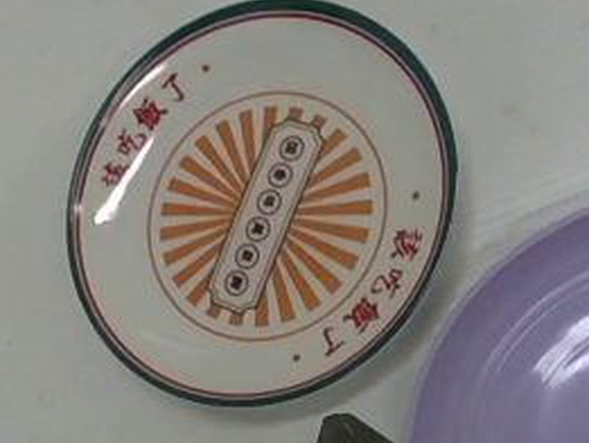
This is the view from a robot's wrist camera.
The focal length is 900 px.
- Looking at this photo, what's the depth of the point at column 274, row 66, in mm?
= 412
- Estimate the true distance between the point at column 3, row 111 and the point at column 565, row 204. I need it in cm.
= 28.8
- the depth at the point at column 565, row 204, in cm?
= 36.8
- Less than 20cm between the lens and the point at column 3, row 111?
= No.
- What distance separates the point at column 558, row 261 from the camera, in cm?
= 34.8
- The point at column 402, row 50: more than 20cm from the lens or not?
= Yes.
